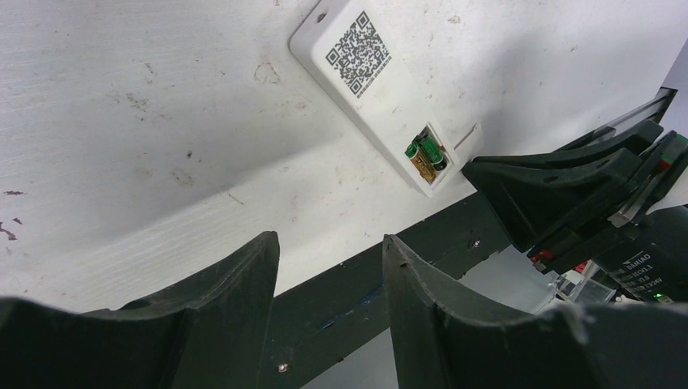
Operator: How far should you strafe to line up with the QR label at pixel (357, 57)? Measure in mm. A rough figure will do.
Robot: 11 mm right to line up with the QR label at pixel (357, 57).
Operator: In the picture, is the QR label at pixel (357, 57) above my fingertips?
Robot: Yes.
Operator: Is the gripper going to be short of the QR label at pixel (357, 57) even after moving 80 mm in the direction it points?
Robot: No.
